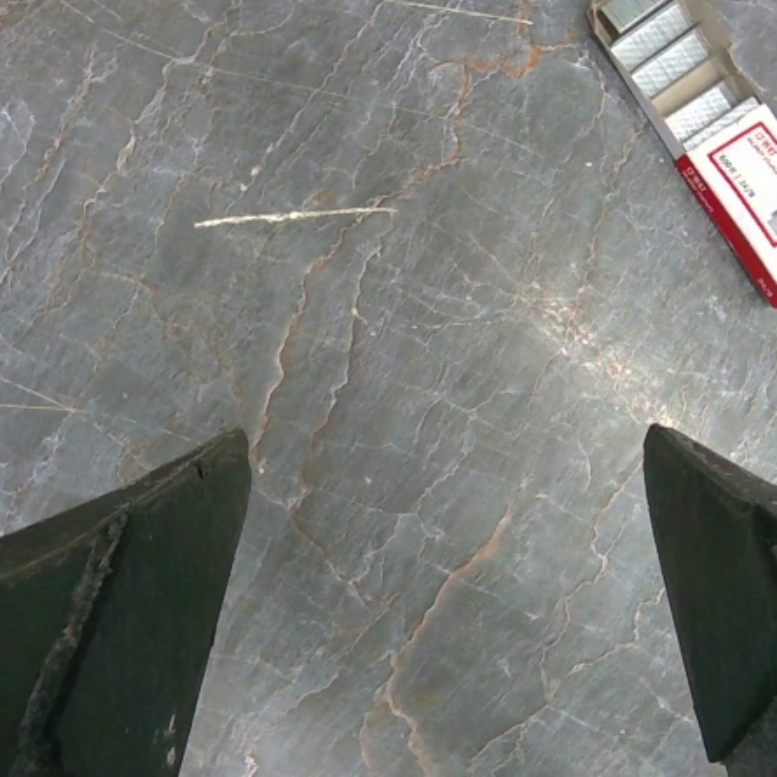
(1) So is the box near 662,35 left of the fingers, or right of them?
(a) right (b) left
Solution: (a) right
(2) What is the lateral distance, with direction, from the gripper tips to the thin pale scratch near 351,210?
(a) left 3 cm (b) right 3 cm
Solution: (a) left 3 cm
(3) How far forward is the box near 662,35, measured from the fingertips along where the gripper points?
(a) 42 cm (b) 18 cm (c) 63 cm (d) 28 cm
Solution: (b) 18 cm
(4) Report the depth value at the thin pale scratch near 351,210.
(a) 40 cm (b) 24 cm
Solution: (b) 24 cm
